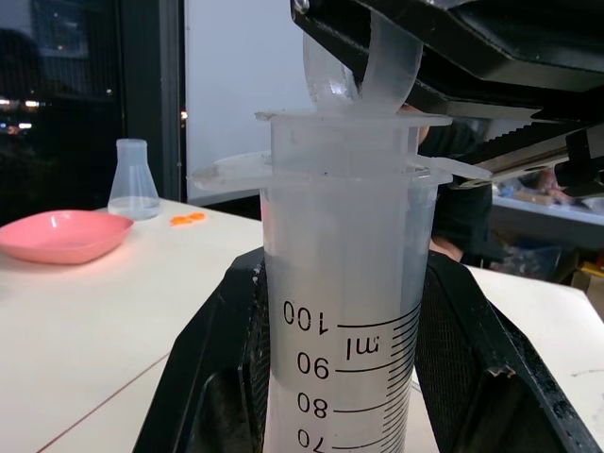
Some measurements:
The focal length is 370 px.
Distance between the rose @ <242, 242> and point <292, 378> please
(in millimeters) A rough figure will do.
I can't spot any rose.

